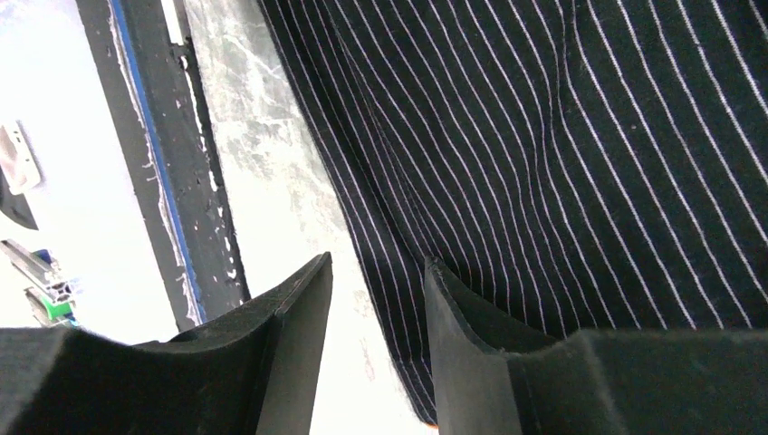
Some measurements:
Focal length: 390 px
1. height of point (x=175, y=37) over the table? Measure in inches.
0.0
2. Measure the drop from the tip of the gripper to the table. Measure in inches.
0.7
